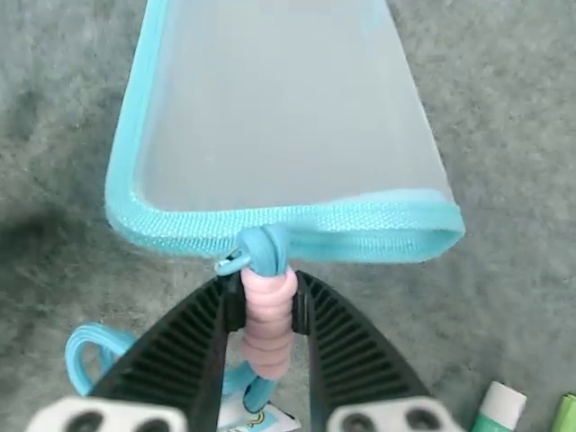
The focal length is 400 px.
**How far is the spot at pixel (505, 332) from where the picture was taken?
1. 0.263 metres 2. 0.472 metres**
1

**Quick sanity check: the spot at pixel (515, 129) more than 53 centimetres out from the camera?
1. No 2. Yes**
1

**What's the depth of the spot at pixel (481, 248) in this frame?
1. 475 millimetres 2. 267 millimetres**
2

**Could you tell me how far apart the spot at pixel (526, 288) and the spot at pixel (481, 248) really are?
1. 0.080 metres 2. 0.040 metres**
2

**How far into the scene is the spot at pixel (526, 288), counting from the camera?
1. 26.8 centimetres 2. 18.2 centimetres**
1

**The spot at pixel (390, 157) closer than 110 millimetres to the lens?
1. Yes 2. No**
2

